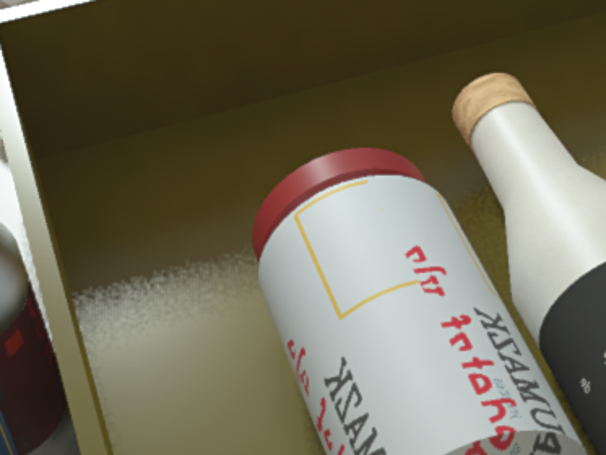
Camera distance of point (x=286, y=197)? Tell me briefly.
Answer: Close to 46.2 centimeters.
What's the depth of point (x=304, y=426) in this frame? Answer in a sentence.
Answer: I'd say 47.2 centimeters.
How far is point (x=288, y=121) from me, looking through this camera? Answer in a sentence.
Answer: It's roughly 58.4 centimeters from the lens.
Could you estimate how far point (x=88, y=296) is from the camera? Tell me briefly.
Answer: Estimated at 52.2 centimeters.
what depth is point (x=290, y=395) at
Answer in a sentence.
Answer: It's 48.2 centimeters away.
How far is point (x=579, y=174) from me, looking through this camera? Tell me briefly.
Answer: Somewhere near 47.6 centimeters.
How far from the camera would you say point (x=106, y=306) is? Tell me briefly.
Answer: Estimated at 51.8 centimeters.
